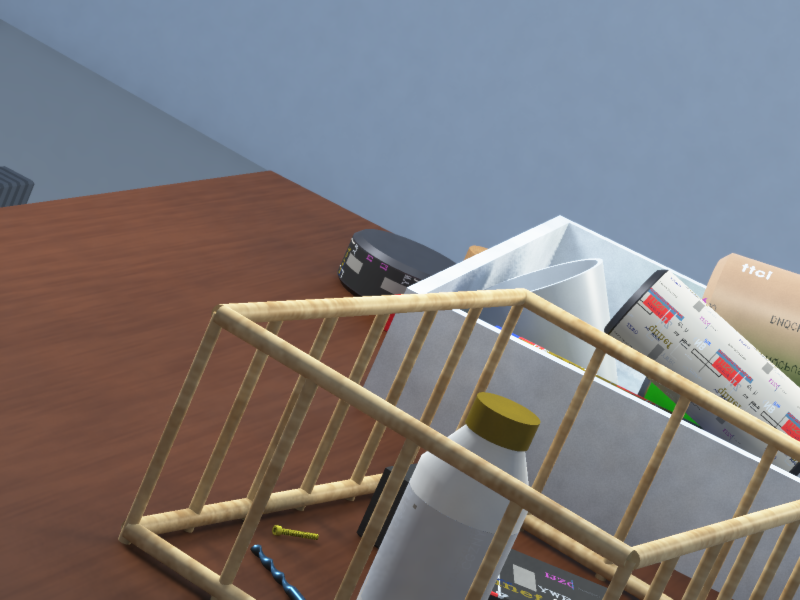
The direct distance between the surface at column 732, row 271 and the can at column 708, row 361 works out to 0.22 meters.
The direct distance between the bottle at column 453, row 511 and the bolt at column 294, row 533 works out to 0.13 meters.
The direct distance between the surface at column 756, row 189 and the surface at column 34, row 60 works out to 1.66 meters.
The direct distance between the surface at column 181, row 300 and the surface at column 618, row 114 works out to 3.89 meters.
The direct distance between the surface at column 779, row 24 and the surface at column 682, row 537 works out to 4.22 meters.
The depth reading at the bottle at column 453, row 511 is 1.12 meters.
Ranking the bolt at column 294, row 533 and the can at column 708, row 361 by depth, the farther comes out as the can.
